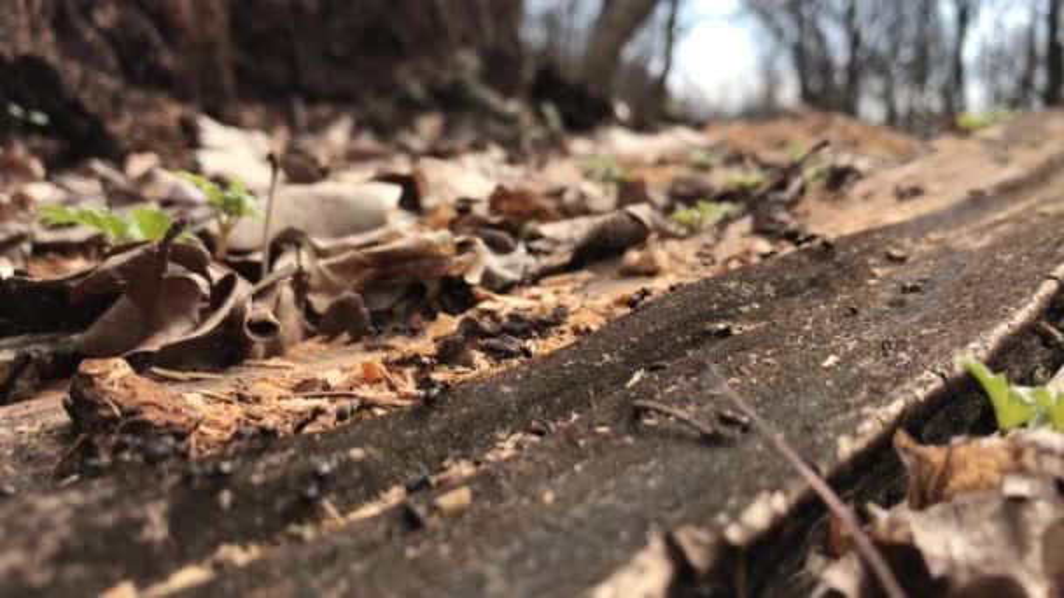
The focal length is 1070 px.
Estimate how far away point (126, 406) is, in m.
0.201
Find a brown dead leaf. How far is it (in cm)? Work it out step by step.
Position in the image: (958, 465)
Edges: (909, 472), (1035, 458)
Size in the image = sqrt((1035 - 909)**2 + (472 - 458)**2) = 127 px
Actual size ~ 2.2 cm
Distance = focal length * actual size / size in the image = 1070 * 2.2 / 127 = 18.5 cm
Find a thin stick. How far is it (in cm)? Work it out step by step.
Position in the image: (268, 214)
Edges: (261, 278), (273, 154)
Size in the image = sqrt((273 - 261)**2 + (278 - 154)**2) = 125 px
Actual size ~ 3.4 cm
Distance = focal length * actual size / size in the image = 1070 * 3.4 / 125 = 29.1 cm
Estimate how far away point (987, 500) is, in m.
0.183
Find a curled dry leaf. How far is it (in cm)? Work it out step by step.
Position in the image: (322, 212)
Edges: (233, 229), (401, 193)
Size in the image = sqrt((401 - 233)**2 + (229 - 193)**2) = 172 px
Actual size ~ 5.2 cm
Distance = focal length * actual size / size in the image = 1070 * 5.2 / 172 = 32.3 cm
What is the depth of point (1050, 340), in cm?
24.0
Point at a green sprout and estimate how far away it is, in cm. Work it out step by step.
Position in the image: (112, 222)
Edges: (39, 214), (189, 238)
Size in the image = sqrt((189 - 39)**2 + (238 - 214)**2) = 152 px
Actual size ~ 3.9 cm
Distance = focal length * actual size / size in the image = 1070 * 3.9 / 152 = 27.5 cm
